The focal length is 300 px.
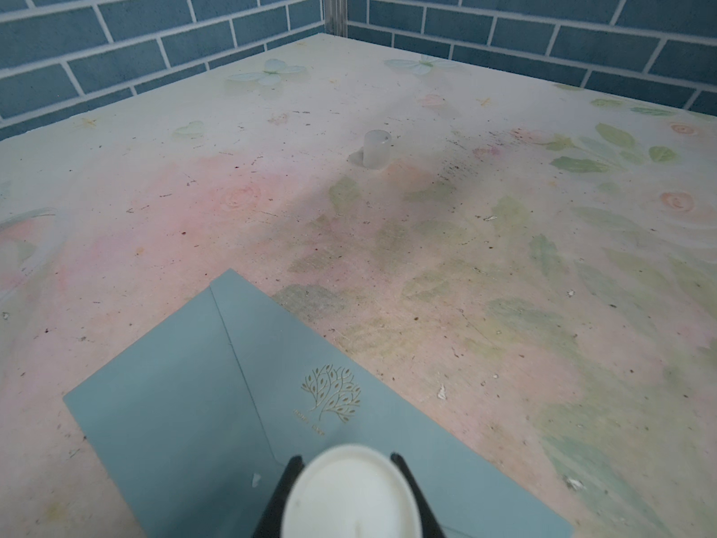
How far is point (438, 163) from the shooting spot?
30.7 centimetres

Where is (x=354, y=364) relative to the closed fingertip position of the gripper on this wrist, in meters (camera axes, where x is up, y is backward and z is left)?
(0.008, -0.075, -0.003)

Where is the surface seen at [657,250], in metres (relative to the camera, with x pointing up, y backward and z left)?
(0.011, -0.231, -0.215)

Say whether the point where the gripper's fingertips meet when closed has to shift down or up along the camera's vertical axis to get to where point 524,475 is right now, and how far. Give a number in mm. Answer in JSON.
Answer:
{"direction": "down", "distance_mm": 28}

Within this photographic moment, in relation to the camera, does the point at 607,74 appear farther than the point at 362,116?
Yes

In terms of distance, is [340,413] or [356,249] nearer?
[340,413]

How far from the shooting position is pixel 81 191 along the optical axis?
0.28 meters

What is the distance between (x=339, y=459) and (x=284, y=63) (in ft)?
1.87

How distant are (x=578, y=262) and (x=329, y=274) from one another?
176 mm

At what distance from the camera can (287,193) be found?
274mm

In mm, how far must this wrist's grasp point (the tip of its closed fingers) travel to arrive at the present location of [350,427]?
55

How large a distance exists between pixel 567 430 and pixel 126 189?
1.222ft

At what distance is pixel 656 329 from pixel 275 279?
9.31 inches

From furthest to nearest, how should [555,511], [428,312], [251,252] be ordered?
1. [251,252]
2. [428,312]
3. [555,511]

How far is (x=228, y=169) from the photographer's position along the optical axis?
29.9cm

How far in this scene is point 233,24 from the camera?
1.699ft

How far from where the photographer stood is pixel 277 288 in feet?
0.66

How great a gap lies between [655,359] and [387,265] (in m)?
0.16

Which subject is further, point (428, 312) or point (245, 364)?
point (428, 312)

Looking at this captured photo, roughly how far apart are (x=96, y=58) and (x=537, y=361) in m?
0.58

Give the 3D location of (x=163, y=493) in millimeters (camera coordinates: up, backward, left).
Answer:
(-93, -122, 86)

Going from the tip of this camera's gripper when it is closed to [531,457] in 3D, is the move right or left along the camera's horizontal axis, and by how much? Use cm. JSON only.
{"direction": "right", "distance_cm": 8.6}

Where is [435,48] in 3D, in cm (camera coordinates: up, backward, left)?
(37.0, -58.5, -13.6)

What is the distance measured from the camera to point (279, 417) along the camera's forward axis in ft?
0.47

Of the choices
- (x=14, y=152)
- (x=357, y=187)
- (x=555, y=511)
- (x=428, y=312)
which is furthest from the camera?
(x=14, y=152)

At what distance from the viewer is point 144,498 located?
12.1 cm

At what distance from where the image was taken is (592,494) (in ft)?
0.42
